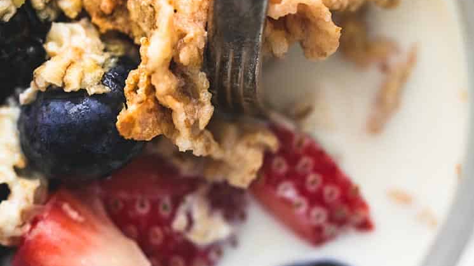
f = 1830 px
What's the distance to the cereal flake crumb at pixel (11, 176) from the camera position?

18 cm

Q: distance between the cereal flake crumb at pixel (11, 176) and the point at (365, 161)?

4 cm

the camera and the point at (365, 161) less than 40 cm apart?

Yes

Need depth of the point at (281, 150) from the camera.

19 cm

